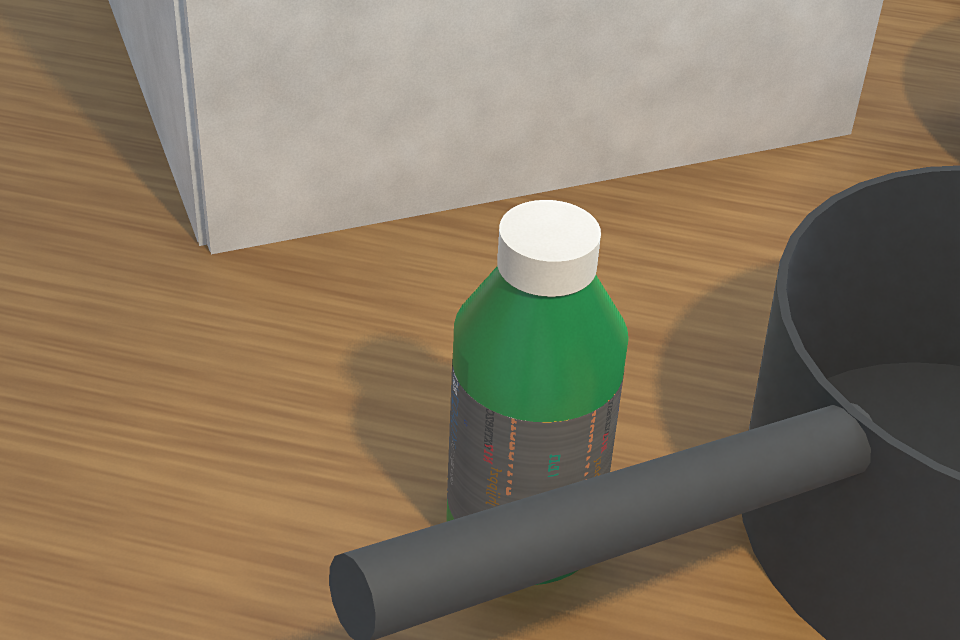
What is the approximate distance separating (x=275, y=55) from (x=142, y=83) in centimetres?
15.9

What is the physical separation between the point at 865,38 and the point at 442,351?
0.846 feet

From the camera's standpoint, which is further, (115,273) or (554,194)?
(554,194)

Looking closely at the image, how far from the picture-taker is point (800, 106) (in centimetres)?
69.8

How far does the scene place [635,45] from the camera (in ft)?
2.102

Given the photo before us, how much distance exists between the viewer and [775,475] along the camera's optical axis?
41.2 cm

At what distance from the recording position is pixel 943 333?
1.905 feet

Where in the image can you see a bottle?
(535, 365)

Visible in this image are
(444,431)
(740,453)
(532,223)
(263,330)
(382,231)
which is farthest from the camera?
(382,231)

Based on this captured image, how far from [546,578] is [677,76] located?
34.2cm

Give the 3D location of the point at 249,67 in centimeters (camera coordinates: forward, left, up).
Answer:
(58.0, 9.0, 9.9)

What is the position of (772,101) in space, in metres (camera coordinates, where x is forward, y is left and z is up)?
(0.690, -0.136, 0.101)

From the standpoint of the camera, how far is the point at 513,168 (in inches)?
25.98

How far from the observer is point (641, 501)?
1.267 ft

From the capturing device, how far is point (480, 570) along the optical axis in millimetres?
358

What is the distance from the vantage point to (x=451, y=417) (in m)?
0.482

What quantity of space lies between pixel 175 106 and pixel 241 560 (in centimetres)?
20.8

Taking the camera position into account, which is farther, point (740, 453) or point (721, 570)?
point (721, 570)
